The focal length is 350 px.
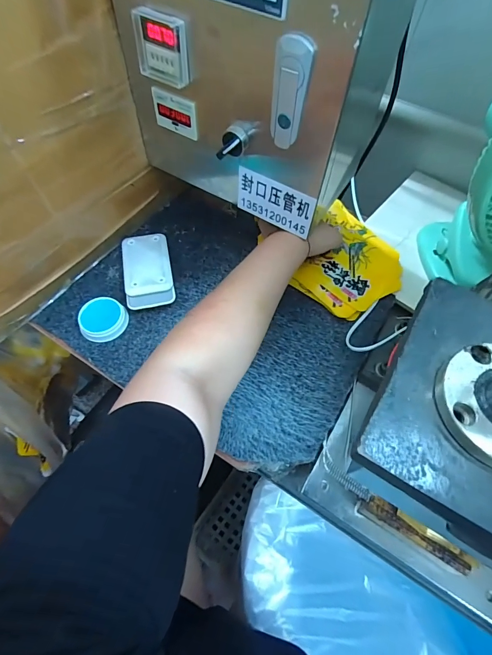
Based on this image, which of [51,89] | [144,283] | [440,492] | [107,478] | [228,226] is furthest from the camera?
[228,226]

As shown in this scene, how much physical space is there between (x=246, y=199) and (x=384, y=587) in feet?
1.86

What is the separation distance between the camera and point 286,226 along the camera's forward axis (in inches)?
16.66

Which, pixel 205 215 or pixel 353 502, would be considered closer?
pixel 353 502

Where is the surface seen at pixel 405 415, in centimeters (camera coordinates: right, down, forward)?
(6.7, 3.7, 14.6)

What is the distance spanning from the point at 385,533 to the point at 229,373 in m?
0.23

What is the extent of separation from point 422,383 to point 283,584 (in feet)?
1.44

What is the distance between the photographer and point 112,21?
0.34m

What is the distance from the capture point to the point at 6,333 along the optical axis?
17.81 inches

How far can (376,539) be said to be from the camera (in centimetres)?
35.9

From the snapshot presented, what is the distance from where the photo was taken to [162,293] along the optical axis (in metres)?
0.47

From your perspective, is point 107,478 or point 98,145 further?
point 98,145

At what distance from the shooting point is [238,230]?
54.4 cm

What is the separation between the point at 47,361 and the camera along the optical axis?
0.77 m

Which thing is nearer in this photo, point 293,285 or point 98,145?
point 98,145

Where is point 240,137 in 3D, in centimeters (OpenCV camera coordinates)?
(-0.5, -19.6, 35.6)

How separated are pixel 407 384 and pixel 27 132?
0.39m

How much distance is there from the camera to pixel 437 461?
0.450ft

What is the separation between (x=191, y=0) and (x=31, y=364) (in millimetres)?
715

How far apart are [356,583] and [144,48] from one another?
695 millimetres

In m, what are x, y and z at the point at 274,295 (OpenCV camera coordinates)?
(0.033, -0.037, 0.399)

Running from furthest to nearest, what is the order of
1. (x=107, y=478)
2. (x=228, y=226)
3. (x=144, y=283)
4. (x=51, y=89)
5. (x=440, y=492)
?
(x=228, y=226)
(x=144, y=283)
(x=51, y=89)
(x=107, y=478)
(x=440, y=492)

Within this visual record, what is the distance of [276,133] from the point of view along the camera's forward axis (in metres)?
0.33
